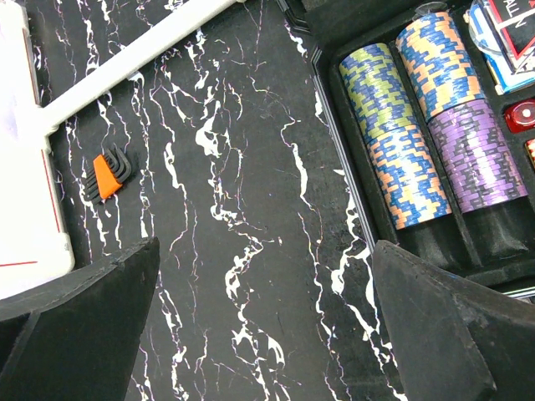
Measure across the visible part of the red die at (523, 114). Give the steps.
Actual size ≈ 1.8 cm
Edges: (520, 103), (529, 129)
Apparent size = sqrt((529 - 520)^2 + (129 - 103)^2) = 28 px
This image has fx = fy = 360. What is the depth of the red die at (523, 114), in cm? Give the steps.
Depth = focal length * actual size / apparent size = 360 * 1.8 / 28 = 23.1 cm
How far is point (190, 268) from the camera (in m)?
0.38
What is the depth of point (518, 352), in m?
0.06
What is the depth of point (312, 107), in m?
0.33
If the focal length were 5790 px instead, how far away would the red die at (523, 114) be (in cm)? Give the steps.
Depth = focal length * actual size / apparent size = 5790 * 1.8 / 28 = 372.2 cm
